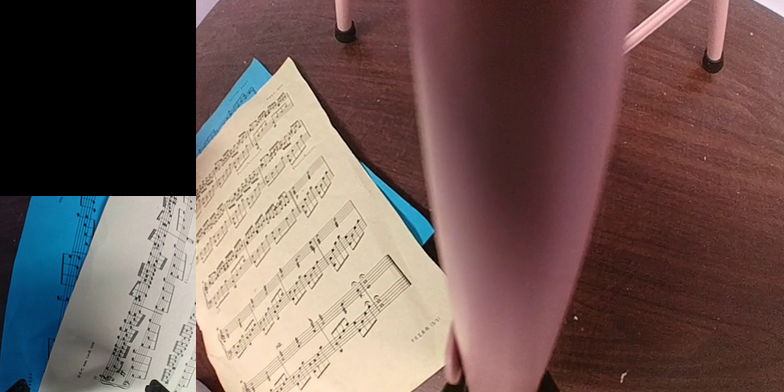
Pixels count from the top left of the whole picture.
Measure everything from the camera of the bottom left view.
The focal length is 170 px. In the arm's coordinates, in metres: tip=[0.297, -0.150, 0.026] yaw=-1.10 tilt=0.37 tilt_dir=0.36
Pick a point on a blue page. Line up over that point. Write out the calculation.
Blue page: at (45, 275)
Where the gripper would land: (86, 375)
Error right in the picture ≈ -0.025 m
Error up in the picture ≈ 0.068 m
Picture right, in the arm's axes = (cos(yaw), sin(yaw)) = (cos(-1.10), sin(-1.10)) = (0.454, -0.891)
Picture up, in the arm's axes = (-sin(yaw), cos(yaw)) = (0.891, 0.454)
Move = error right × picture right + error up × picture up = -0.025 × (0.454, -0.891) + 0.068 × (0.891, 0.454) = (0.049, 0.053) m
New position = tip + move = (0.297, -0.150) + (0.049, 0.053) = (0.346, -0.097) m
Distance to move = √(0.049² + 0.053²) = 0.072 m
Lined up to begin with (within 0.02 m)? 0.072 ≥ 0.02, so no
